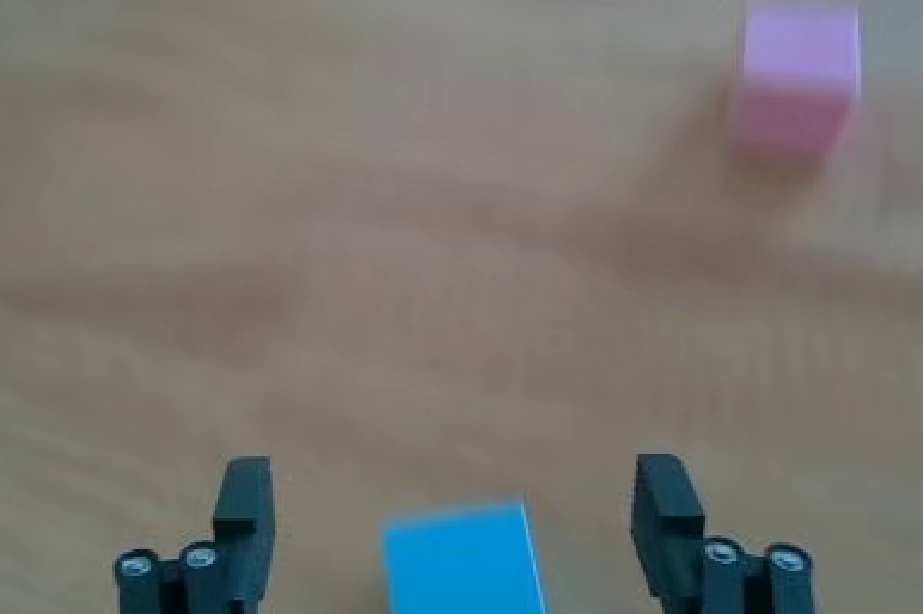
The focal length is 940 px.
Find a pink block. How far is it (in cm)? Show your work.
Pixel: (795, 80)
Edge pixels: (784, 166), (811, 4)
Size in the image = sqrt((811 - 784)**2 + (166 - 4)**2) = 164 px
True size ~ 4.6 cm
Distance = focal length * true size / size in the image = 940 * 4.6 / 164 = 26.4 cm
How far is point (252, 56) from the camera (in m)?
0.319
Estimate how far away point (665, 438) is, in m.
0.229
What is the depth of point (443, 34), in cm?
31.5
